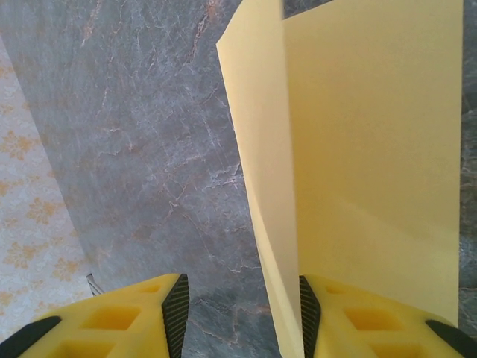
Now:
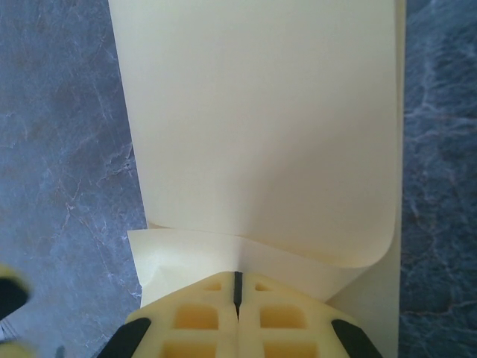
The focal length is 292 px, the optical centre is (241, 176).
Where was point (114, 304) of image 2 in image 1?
[213, 277]
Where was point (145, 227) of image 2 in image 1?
[248, 223]
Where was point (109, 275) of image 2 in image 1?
[210, 256]
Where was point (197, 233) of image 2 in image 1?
[294, 231]
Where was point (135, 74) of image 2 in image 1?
[244, 118]
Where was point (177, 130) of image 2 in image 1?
[279, 161]
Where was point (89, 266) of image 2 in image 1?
[190, 249]
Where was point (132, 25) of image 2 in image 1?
[242, 85]
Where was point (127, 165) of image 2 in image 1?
[232, 180]
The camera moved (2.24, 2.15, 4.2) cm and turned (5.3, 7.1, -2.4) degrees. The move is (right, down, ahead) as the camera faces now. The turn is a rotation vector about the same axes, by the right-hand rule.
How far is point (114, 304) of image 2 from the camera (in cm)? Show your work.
Same point in image 1: (213, 277)
Lens distortion: small
With the camera's turn undone = (213, 277) rotated by (-5.3, -7.1, 2.4) degrees = (169, 309)
Disparity in x = 169 - 114 = 55 px
Pixels from centre = 169 - 241 = -72 px
Depth = (focal length × move right - pixels from centre × move ahead) / disparity = (292 × 2.24 - (-72) × 4.2) / 55 = (654.08 - (-302.4)) / 55 = 956.48 / 55 = 17.4 cm
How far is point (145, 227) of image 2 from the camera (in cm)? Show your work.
Same point in image 1: (248, 223)
Lens distortion: small
With the camera's turn undone = (248, 223) rotated by (-5.3, -7.1, 2.4) degrees = (209, 251)
Disparity in x = 209 - 145 = 64 px
Pixels from centre = 209 - 241 = -32 px
Depth = (focal length × move right - pixels from centre × move ahead) / disparity = (292 × 2.24 - (-32) × 4.2) / 64 = (654.08 - (-134.4)) / 64 = 788.48 / 64 = 12.3 cm
